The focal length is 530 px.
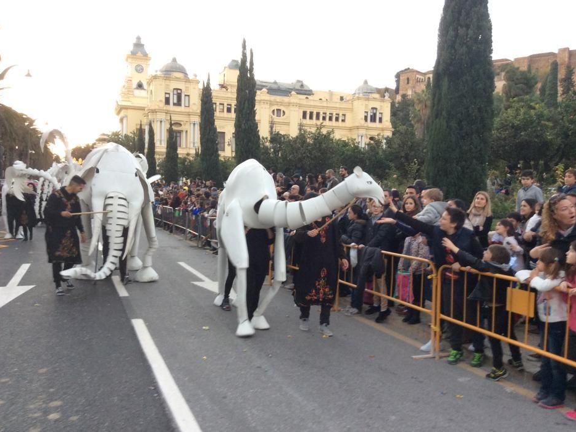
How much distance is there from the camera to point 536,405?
4.49 m

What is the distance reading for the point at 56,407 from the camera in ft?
14.1

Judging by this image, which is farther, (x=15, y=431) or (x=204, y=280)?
(x=204, y=280)

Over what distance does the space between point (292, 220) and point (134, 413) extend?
9.11 ft

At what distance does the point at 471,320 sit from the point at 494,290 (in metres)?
0.51

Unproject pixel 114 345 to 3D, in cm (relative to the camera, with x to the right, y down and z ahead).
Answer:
(-196, 146, 599)

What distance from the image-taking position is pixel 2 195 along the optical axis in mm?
17187

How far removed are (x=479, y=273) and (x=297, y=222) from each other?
6.74 feet

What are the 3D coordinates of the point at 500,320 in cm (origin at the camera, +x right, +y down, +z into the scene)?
(207, 102, 516)

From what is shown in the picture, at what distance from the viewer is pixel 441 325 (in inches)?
241

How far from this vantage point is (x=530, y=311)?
4.76 m

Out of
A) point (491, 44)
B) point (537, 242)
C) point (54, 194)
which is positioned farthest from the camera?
point (491, 44)

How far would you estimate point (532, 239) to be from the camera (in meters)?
6.45

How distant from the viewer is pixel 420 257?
7.00m

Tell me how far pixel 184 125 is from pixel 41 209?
4834 cm

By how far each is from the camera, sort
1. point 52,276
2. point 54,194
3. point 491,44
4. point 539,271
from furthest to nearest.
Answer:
point 491,44 > point 52,276 > point 54,194 > point 539,271

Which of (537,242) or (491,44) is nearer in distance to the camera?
(537,242)

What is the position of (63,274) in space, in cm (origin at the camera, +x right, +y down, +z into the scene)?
(-319, 84, 757)

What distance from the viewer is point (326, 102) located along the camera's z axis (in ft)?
235

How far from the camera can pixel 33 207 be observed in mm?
16609

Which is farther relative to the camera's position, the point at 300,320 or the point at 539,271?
the point at 300,320

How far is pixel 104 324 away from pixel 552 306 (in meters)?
5.21

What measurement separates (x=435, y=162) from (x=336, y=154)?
18847 millimetres
